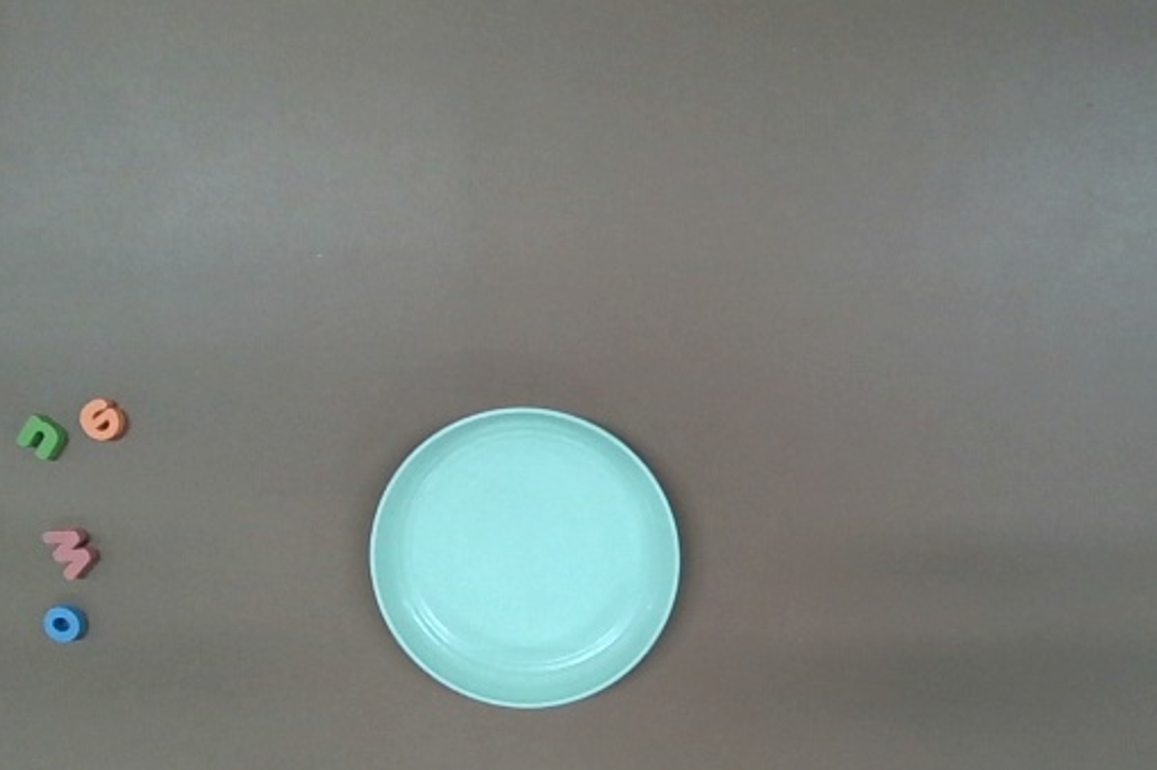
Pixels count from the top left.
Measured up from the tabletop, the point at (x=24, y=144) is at 0.0 centimetres.
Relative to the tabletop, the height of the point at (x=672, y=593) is 2.3 centimetres.
